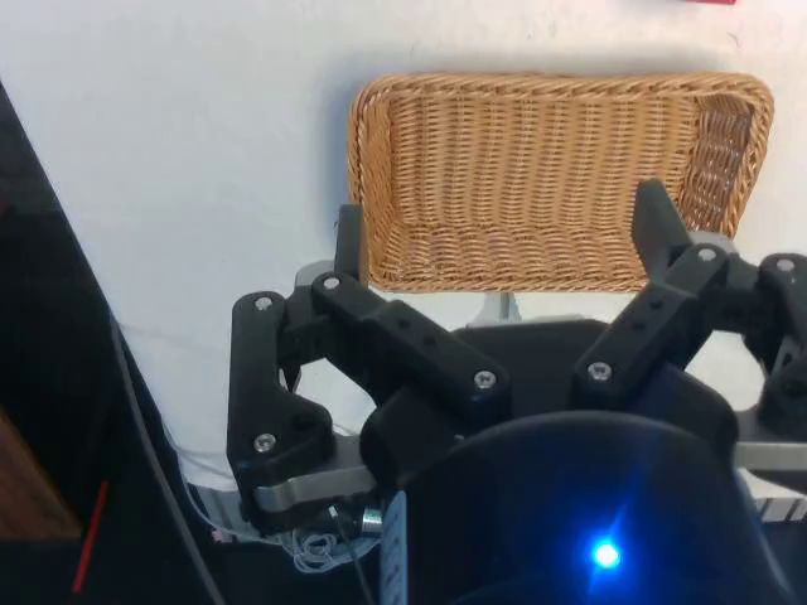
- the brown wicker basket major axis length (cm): 30
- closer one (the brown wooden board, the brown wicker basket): brown wicker basket
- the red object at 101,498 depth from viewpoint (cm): 114
